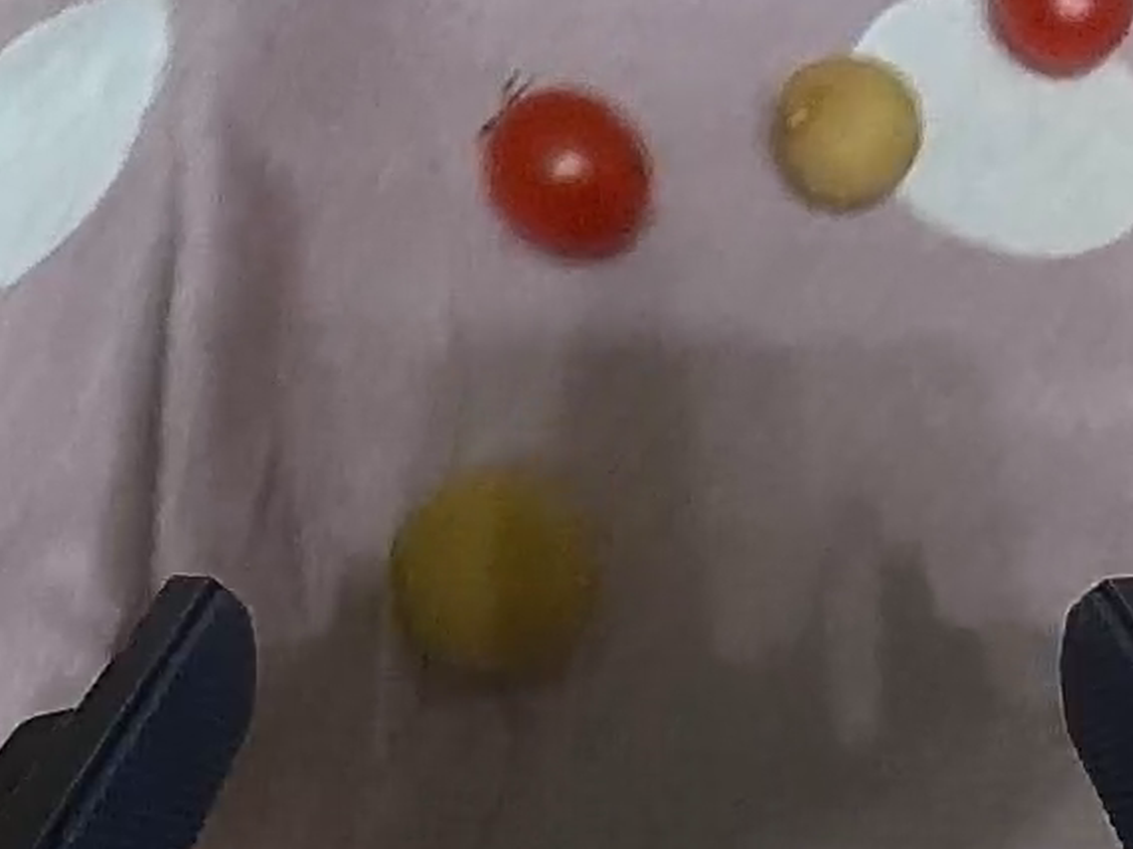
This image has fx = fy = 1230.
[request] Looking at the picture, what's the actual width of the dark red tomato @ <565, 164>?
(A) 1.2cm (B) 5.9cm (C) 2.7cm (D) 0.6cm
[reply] C
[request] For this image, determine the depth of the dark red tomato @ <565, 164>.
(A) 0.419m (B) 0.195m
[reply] B
